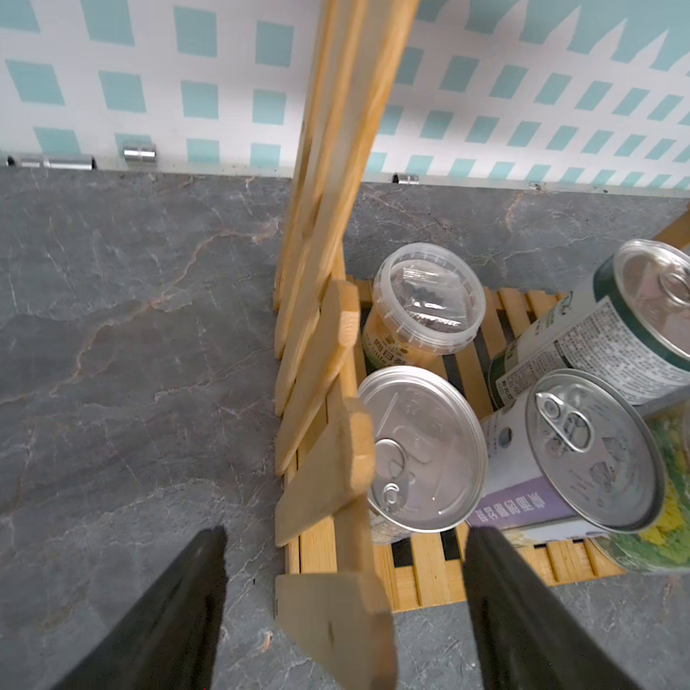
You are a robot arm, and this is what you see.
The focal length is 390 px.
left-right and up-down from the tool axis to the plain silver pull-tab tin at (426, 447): Right: 4.1 cm and down: 4.1 cm.
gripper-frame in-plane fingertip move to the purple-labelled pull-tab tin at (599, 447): Right: 12.8 cm and down: 4.5 cm.
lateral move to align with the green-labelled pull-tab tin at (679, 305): Right: 17.7 cm.
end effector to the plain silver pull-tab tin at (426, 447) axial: 8.0 cm.
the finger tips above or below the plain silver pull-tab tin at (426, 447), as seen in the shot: Below.
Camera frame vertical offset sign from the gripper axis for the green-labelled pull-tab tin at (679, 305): Up.
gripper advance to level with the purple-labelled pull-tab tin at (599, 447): 8.4 cm.
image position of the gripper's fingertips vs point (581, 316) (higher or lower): Lower.
